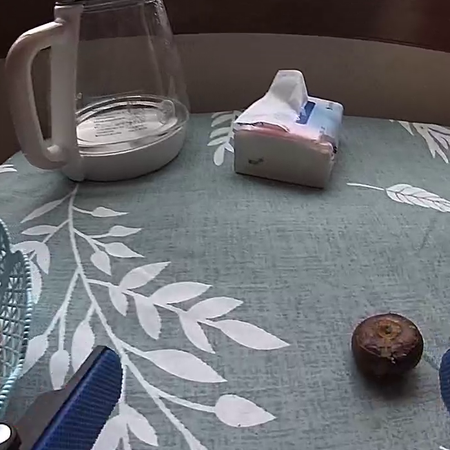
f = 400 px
[request] To widen the gap between the dark brown round fruit at column 387, row 345 and the tissue pack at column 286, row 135 by moving only the dark brown round fruit at column 387, row 345, should it be shoved left or right in the image?
1: left
2: right
[reply] 2
[request] Which would a lidar pulse from the camera bounce back from sooner: the tissue pack or the dark brown round fruit at column 387, row 345?
1: the tissue pack
2: the dark brown round fruit
[reply] 2
[request] If the tissue pack tows the dark brown round fruit at column 387, row 345 behind it, which way is the pair heading in the image, left or right?
1: right
2: left
[reply] 2
[request] If the tissue pack rested centered on top of the dark brown round fruit at column 387, row 345, would it hide the dark brown round fruit at column 387, row 345 from a camera looking straight down?
1: yes
2: no
[reply] 1
[request] With focus locked on the tissue pack, does the dark brown round fruit at column 387, row 345 sit in front of the focus or behind the focus?
1: behind the focus
2: in front of the focus
[reply] 2
[request] If a lid made to fit the tissue pack were put over the dark brown round fruit at column 387, row 345, would it be too small?
1: yes
2: no
[reply] 2
